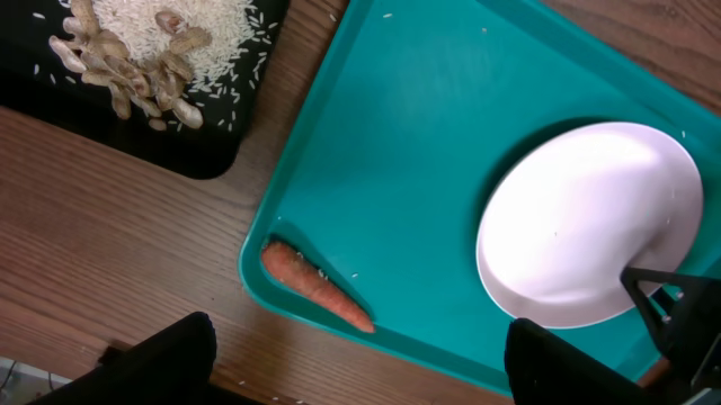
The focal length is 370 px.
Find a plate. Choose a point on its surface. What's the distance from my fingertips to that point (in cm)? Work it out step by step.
Where the fingertips would meet: at (358, 333), depth ≈ 9.5 cm
Plate: at (594, 209), depth ≈ 30.7 cm
Ahead = object depth - fingertip depth = 30.7 - 9.5 = 21.2 cm
Right of the fingertips ≈ 19.8 cm
Down from the fingertips ≈ -2.9 cm
Straight-line distance = √(ahead² + right² + down²) = √(21.2² + 19.8² + (-2.9)²) = 29.2 cm
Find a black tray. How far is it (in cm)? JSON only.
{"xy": [196, 152], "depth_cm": 27.2}
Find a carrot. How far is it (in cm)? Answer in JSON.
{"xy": [291, 270], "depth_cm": 28.9}
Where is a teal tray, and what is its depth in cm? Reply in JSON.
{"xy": [459, 79], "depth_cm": 26.9}
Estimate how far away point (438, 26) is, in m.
0.255
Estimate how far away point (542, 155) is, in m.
0.286
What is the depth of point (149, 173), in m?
0.286
